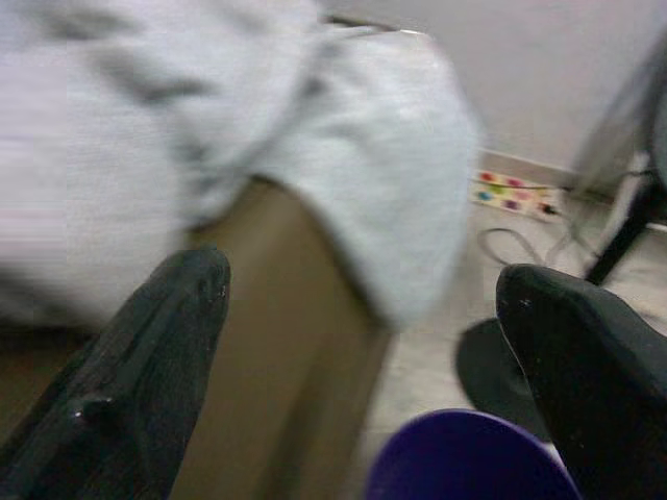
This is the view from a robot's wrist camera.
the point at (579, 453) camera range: 7.2 cm
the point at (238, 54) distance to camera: 15.8 cm
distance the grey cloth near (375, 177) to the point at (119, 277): 14.0 cm
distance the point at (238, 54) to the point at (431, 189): 14.1 cm
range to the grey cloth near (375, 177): 21.8 cm
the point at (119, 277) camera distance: 11.0 cm
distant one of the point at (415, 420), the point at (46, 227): The point at (415, 420)
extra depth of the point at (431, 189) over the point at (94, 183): 15.4 cm
